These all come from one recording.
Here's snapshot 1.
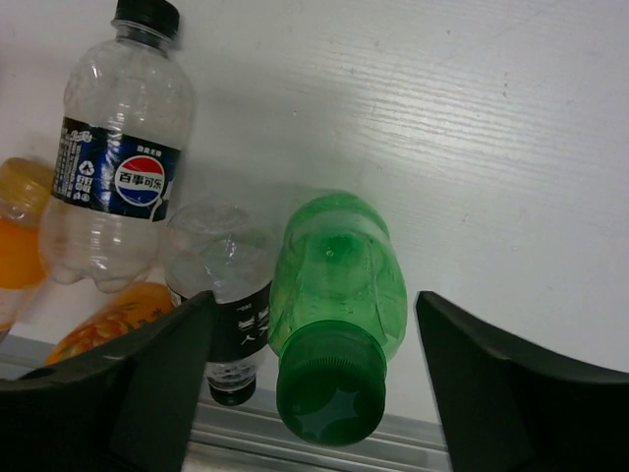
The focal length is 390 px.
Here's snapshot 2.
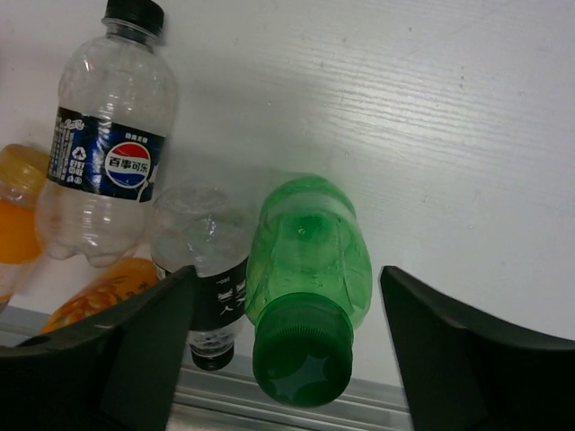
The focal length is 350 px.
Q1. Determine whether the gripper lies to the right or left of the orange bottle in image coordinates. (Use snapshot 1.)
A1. Right.

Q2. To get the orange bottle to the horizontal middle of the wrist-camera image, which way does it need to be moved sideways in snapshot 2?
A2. Right.

